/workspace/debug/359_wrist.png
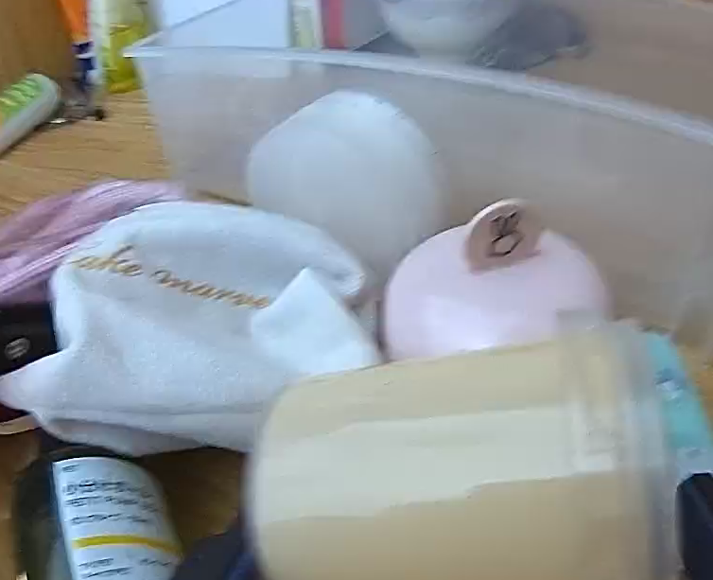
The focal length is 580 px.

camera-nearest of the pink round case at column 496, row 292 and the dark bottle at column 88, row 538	The dark bottle.
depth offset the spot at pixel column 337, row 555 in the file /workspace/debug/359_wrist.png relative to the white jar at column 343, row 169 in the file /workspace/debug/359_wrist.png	-8.1 cm.
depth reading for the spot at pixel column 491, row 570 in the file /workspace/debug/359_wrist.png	7.8 cm.
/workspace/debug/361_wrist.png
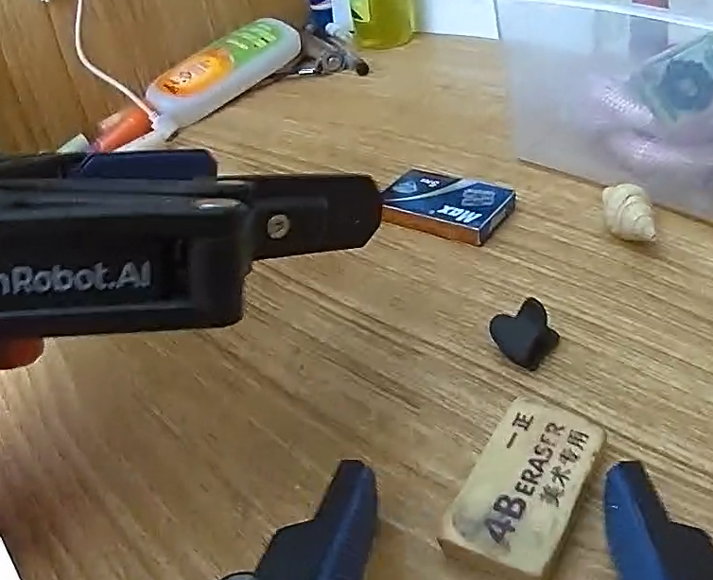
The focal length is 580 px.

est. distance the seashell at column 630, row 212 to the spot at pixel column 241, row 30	31.1 cm.
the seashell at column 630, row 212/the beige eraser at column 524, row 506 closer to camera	The beige eraser.
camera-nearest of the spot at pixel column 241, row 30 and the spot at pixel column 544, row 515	The spot at pixel column 544, row 515.
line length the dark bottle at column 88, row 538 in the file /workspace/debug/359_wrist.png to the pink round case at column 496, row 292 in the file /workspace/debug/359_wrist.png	10.5 cm.
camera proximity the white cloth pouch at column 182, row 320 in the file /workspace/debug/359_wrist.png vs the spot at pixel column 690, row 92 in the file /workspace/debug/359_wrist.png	The white cloth pouch at column 182, row 320 in the file /workspace/debug/359_wrist.png.
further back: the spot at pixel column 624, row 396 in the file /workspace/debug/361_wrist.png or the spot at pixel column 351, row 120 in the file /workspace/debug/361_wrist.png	The spot at pixel column 351, row 120 in the file /workspace/debug/361_wrist.png.
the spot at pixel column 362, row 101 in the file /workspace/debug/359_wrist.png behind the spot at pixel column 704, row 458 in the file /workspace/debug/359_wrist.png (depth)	5.5 cm.
